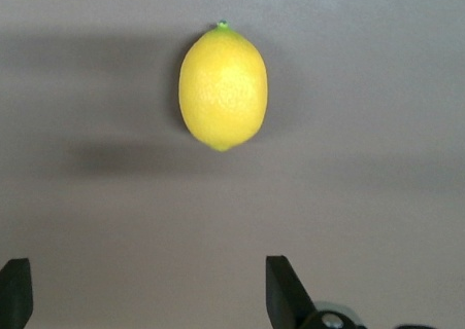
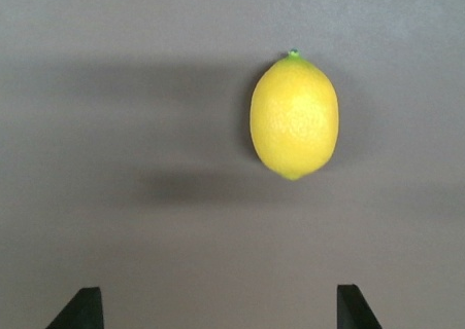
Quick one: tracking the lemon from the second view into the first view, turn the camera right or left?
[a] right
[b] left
b
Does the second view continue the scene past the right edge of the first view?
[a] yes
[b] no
b
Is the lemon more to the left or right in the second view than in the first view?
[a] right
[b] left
a
